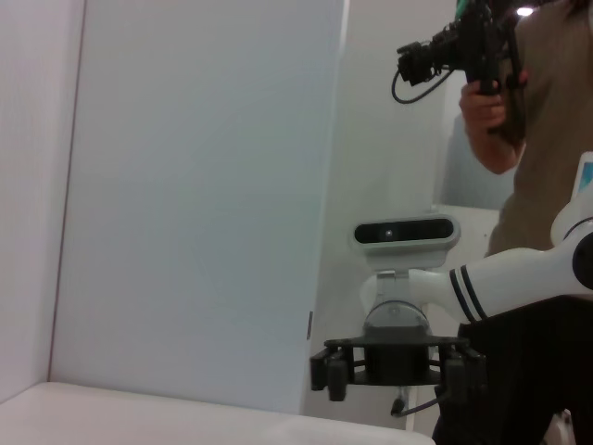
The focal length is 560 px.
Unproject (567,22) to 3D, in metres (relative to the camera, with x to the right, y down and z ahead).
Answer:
(0.405, -0.296, 0.831)

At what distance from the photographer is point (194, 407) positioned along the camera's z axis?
796mm

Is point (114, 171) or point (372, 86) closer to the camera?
point (114, 171)

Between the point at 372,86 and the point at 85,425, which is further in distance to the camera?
the point at 372,86

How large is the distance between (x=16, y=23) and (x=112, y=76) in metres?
0.17

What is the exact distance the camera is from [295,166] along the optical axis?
79.8cm

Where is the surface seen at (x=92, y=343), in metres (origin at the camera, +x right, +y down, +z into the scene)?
(-0.289, 0.173, 0.830)

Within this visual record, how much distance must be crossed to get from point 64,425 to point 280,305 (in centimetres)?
31.2

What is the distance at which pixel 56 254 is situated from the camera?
2.669ft

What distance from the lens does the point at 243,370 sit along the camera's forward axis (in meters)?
0.82

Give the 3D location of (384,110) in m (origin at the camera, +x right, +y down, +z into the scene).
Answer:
(0.207, -0.250, 1.235)

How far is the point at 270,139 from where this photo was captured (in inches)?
31.47

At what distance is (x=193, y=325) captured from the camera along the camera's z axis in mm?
818

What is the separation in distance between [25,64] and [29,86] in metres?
0.03

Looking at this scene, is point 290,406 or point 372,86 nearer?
point 290,406

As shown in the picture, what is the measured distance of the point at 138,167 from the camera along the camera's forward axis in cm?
81.4

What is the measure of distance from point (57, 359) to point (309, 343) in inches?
14.52

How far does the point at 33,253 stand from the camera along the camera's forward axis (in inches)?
29.82

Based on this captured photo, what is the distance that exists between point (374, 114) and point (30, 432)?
89.5 centimetres

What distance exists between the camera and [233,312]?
0.81 m

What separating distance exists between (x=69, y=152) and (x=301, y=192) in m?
0.34
